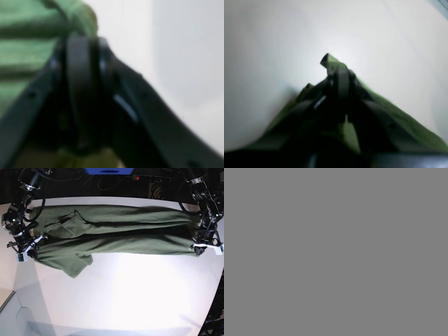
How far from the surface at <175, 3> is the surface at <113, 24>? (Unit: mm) 59
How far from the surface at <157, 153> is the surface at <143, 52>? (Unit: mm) 151
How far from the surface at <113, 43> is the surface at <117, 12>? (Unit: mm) 27
